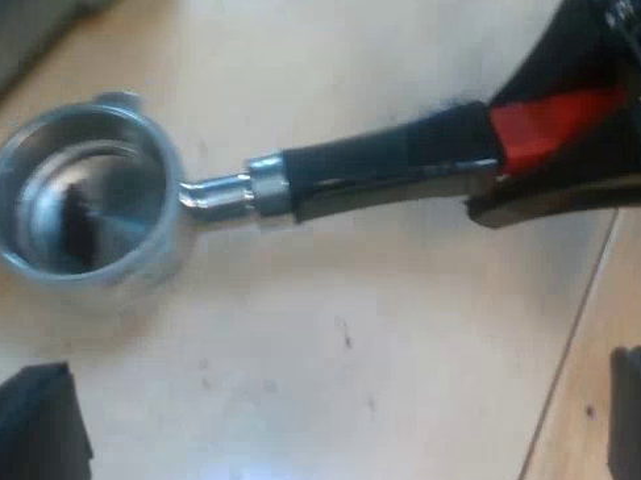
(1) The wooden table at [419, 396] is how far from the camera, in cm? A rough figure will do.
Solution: 30 centimeters
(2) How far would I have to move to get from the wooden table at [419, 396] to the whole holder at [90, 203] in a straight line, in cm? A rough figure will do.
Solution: 14 centimeters
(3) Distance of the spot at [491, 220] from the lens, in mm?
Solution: 294 millimeters
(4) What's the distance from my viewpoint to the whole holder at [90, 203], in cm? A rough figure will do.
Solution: 27 centimeters
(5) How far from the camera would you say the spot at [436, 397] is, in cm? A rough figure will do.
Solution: 31 centimeters
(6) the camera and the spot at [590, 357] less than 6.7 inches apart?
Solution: no
